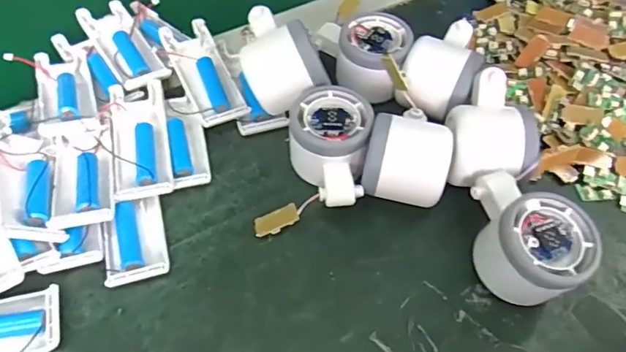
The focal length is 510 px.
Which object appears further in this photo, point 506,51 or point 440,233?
point 506,51

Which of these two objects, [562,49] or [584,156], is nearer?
[584,156]

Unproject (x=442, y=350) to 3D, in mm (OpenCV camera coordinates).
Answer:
(80, 108, 311)

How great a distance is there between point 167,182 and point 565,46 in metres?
0.355

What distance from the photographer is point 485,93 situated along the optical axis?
0.357m

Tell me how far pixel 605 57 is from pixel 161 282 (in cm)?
39.7

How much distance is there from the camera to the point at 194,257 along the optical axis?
1.129 feet

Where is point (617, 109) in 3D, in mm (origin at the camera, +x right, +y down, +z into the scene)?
(241, -53, 400)

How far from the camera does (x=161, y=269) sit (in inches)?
12.98

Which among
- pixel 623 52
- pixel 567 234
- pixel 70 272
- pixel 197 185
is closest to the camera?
pixel 567 234

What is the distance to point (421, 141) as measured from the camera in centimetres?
34.1

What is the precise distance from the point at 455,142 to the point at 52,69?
1.060ft

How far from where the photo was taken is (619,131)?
1.283 ft

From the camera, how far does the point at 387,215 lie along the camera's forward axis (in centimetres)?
36.4

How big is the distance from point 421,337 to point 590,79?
0.847 ft

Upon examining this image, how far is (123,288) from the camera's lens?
12.99 inches

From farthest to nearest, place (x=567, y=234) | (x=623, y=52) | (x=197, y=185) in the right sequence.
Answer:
(x=623, y=52) → (x=197, y=185) → (x=567, y=234)

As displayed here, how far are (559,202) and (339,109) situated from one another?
0.155 meters

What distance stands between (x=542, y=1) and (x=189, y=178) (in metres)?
0.373

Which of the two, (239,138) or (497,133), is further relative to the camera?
(239,138)

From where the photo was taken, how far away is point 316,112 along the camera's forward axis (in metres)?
0.357

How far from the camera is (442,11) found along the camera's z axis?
19.71 inches

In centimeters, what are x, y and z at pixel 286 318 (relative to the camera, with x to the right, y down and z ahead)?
(-1.7, 9.1, 32.2)
